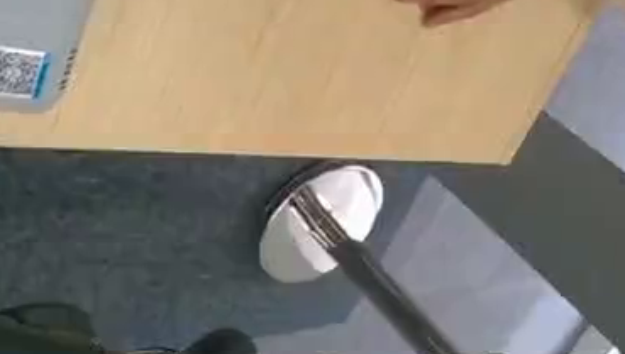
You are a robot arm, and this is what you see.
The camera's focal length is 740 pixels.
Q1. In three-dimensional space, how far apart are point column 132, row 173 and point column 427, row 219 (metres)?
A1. 0.96 meters.

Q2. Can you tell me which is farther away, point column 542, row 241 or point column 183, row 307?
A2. Point column 183, row 307.

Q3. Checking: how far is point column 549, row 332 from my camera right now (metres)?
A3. 3.16 meters.

